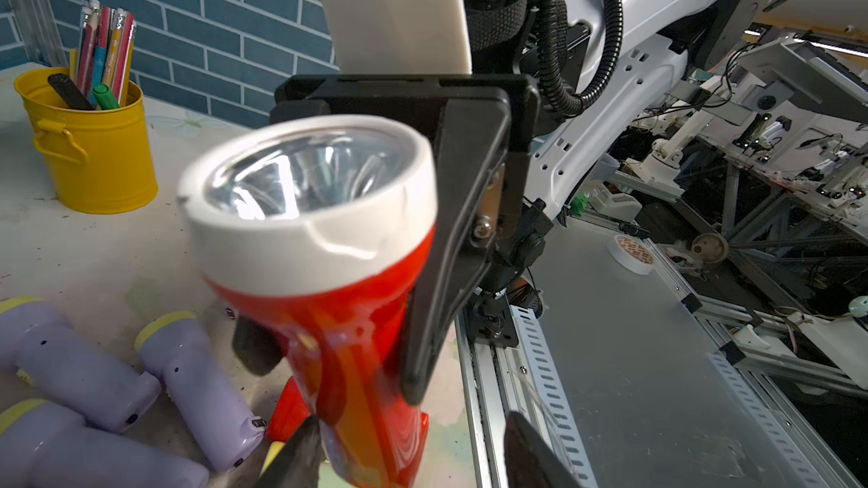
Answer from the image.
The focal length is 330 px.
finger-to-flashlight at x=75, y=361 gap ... 27.4 centimeters.
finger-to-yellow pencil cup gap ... 40.6 centimeters.
